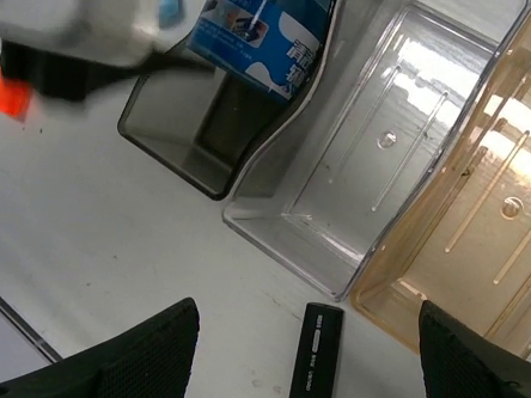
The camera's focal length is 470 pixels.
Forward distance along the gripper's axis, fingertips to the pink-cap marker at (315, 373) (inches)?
Still 1.8 inches.
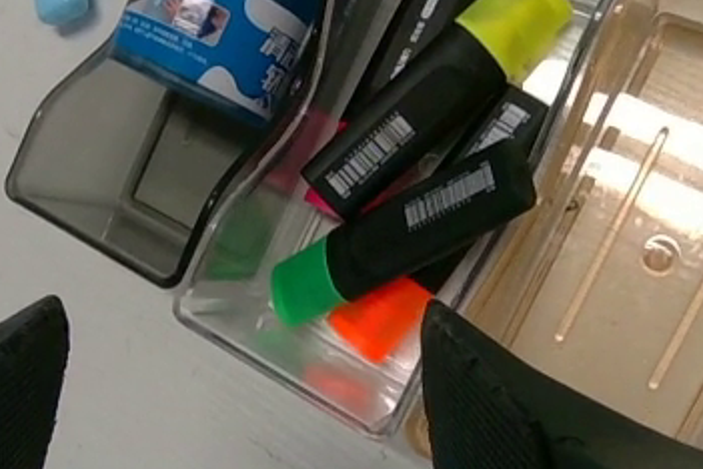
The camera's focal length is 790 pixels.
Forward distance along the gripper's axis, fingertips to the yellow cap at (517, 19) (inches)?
Still 5.4 inches.
